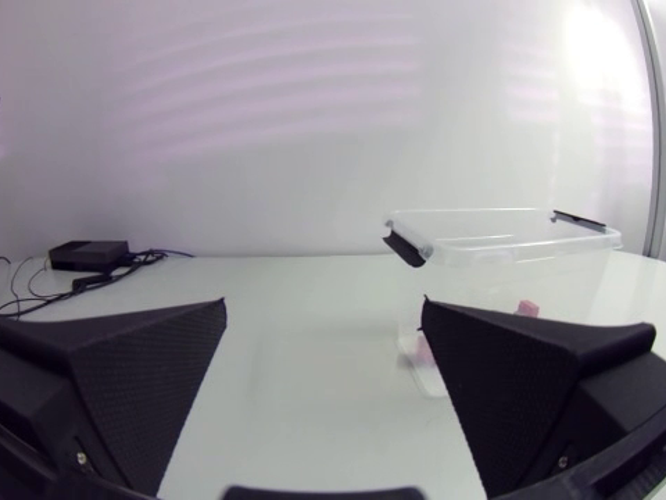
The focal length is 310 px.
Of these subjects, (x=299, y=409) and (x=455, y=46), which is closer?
(x=299, y=409)

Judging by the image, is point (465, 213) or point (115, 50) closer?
point (465, 213)

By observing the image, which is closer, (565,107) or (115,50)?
(115,50)

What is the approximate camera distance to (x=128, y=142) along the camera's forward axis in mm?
704

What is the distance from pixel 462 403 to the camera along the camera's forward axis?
7.8cm

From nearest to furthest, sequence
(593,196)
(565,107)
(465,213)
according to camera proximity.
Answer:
(465,213) < (565,107) < (593,196)

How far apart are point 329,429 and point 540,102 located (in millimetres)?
998

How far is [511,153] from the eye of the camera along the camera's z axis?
772 mm

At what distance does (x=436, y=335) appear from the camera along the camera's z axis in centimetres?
9.9

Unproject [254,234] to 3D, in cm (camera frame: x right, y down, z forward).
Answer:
(-20.3, -4.0, 79.8)

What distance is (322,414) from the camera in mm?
295

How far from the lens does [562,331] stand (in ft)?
0.177

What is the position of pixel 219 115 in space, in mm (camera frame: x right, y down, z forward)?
(-286, -335, 706)

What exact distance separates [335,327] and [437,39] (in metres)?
0.759

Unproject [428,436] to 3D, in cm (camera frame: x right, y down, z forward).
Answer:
(9.2, 18.2, 25.6)

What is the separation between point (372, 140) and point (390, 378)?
58.2 cm

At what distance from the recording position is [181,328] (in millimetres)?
75

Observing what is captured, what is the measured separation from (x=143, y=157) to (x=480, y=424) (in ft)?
2.971

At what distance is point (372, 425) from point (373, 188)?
1.987ft

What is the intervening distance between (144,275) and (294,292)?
0.378m

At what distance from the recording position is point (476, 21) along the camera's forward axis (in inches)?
25.76

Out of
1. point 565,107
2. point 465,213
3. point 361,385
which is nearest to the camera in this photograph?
point 361,385

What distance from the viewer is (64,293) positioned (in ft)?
1.602
